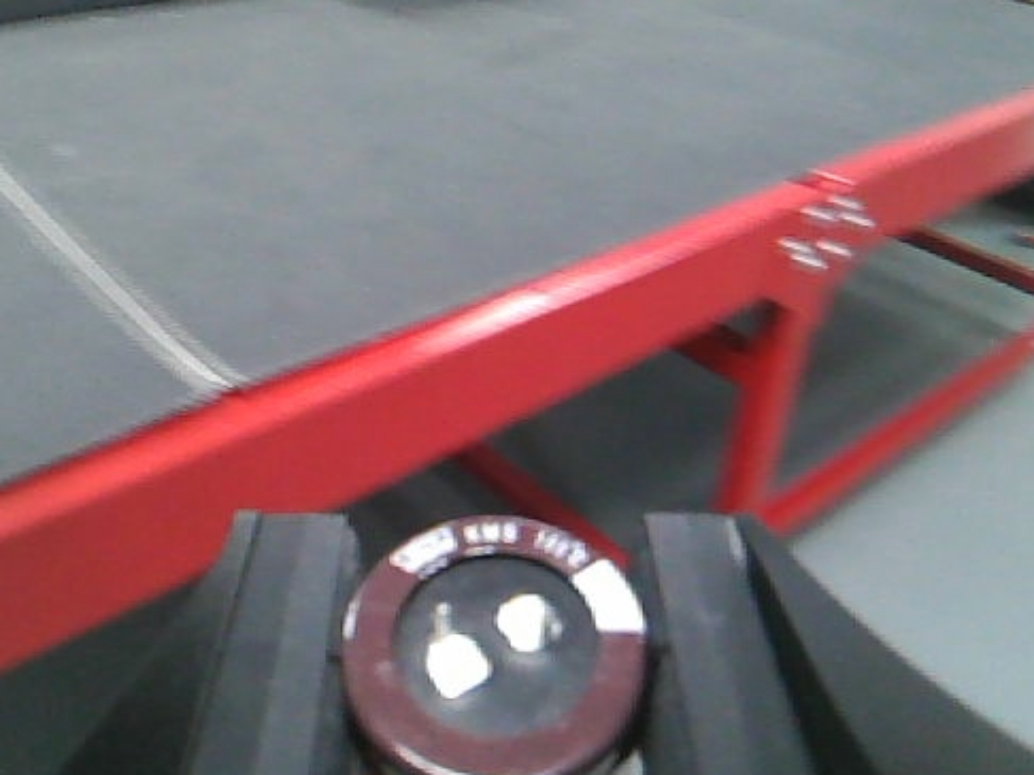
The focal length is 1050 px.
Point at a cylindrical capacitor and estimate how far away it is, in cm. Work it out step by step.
Pixel: (496, 635)
Endpoints: (345, 683), (643, 683)
Span in pixels = 643 - 345 = 298 px
Actual span ≈ 2.5 cm
Depth = focal length * actual span / span in pixels = 1050 * 2.5 / 298 = 8.8 cm
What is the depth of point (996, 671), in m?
2.052
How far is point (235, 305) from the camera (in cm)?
71.1
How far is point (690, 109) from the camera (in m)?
1.097
